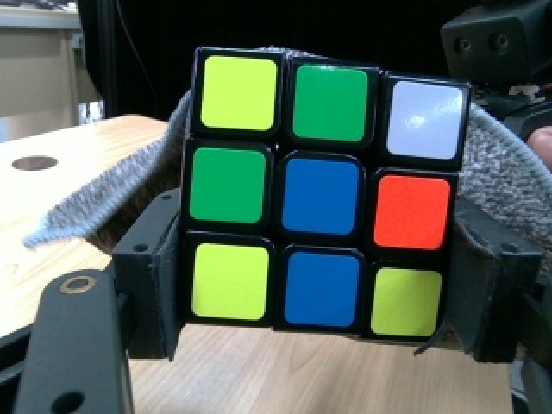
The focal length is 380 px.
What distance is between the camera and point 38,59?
5.064 ft

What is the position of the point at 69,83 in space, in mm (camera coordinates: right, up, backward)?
(-949, 568, -1691)

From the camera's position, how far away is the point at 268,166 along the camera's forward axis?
0.274 ft

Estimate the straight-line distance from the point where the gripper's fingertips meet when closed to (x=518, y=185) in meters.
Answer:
0.07

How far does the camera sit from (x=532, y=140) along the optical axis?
0.14 metres

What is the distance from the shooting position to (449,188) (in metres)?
0.08

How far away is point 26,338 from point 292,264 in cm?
5.4

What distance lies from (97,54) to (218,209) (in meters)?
1.62

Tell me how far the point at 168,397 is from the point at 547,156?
0.706ft

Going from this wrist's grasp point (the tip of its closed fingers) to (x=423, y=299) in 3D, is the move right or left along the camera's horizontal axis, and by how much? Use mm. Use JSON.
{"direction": "right", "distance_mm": 27}

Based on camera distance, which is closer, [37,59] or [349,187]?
[349,187]

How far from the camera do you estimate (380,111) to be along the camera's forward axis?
0.08m

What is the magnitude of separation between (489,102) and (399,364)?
0.17 metres

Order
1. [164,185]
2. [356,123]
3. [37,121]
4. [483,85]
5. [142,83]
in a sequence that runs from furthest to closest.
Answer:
[37,121]
[142,83]
[483,85]
[164,185]
[356,123]

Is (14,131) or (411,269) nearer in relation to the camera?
(411,269)

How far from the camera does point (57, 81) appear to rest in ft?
5.41

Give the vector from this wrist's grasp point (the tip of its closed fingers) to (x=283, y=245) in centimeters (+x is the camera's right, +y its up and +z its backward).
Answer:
(-0.5, -0.7, 2.5)

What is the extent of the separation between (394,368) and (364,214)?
0.20 m

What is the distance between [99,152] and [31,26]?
139.1cm

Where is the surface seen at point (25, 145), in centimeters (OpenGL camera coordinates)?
(-33.3, 8.1, -48.6)

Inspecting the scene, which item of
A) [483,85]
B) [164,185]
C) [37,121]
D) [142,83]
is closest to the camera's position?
[164,185]

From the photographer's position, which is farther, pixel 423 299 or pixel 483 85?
pixel 483 85

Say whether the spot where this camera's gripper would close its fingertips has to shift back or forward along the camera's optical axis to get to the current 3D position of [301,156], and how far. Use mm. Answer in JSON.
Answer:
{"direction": "back", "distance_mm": 28}

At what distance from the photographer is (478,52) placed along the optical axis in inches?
6.64

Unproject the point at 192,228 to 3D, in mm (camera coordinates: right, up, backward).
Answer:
(-19, -5, -85)

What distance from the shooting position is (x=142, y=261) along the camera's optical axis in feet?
0.23

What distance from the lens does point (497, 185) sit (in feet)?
0.39
